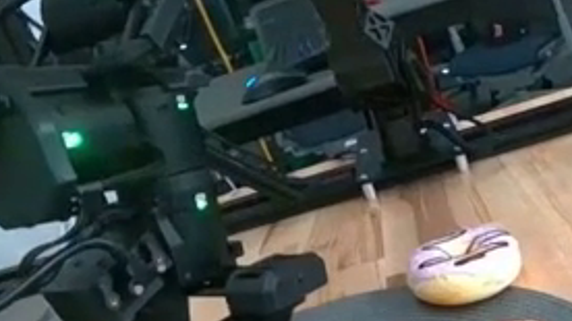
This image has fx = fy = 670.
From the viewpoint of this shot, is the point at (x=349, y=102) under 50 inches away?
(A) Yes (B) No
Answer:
(A) Yes
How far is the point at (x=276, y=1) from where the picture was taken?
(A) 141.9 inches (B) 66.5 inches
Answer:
(A) 141.9 inches
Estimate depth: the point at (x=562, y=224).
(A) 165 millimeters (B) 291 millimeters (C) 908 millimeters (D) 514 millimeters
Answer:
(D) 514 millimeters
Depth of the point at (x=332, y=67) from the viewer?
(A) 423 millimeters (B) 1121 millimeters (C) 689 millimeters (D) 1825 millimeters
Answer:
(C) 689 millimeters
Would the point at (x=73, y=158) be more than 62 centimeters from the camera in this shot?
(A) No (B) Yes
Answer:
(A) No
